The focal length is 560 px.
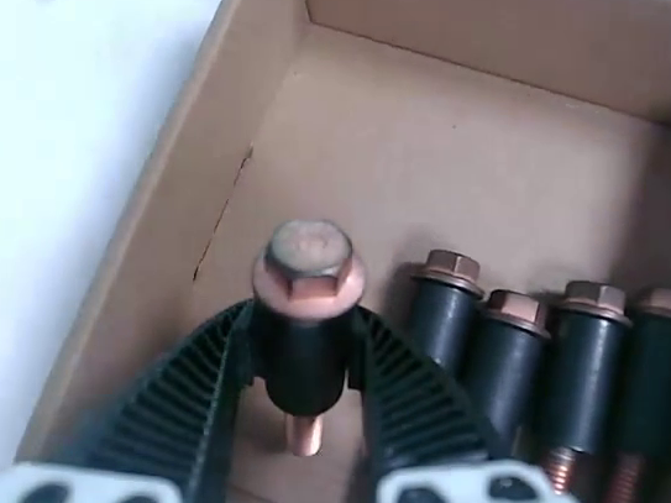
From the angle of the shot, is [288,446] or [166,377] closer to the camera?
[166,377]

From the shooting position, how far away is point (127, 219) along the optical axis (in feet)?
0.440

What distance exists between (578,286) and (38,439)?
14.1cm

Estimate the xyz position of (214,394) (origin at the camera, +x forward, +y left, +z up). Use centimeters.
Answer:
(10.0, 2.2, -2.6)

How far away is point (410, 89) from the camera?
19.6 cm

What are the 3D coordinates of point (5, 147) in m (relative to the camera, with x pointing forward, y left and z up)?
(0.197, 0.118, 0.037)

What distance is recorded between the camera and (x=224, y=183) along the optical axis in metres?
0.179

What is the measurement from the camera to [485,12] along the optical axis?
0.169m

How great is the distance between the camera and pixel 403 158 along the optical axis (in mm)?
189

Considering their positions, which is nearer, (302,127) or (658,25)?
(658,25)

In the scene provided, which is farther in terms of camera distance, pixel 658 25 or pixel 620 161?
pixel 620 161

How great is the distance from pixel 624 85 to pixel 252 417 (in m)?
0.155

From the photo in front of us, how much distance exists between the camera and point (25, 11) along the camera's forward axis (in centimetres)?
21.3

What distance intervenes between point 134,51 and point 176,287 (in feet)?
0.324

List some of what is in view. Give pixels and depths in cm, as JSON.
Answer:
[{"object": "sleeved bolt", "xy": [307, 274], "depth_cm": 10.3}, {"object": "cardboard box", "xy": [436, 178], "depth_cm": 18.6}]

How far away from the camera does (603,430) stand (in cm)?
15.0

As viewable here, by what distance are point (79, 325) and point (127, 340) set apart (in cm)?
2.0

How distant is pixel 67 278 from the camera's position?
0.599 feet
